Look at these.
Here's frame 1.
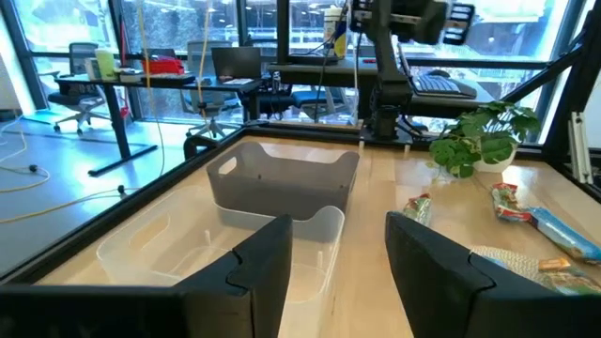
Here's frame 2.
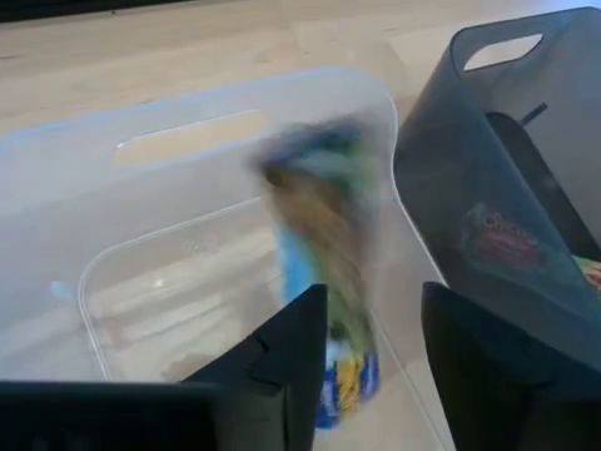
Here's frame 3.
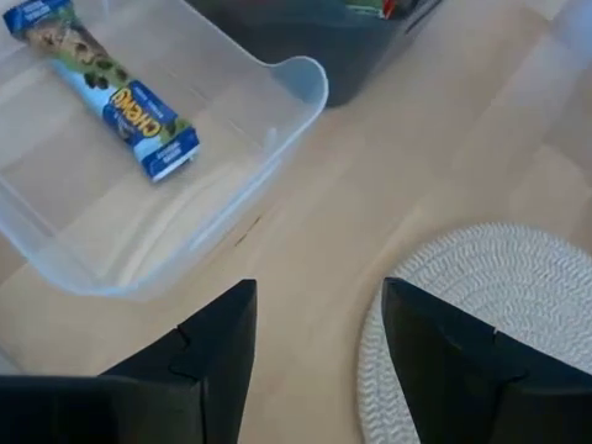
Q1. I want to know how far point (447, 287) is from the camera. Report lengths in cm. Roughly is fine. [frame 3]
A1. 24

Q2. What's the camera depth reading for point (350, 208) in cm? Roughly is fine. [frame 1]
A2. 48

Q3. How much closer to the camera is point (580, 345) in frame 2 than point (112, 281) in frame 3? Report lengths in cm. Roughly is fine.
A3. 5

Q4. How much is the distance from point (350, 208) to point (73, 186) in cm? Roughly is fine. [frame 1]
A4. 268

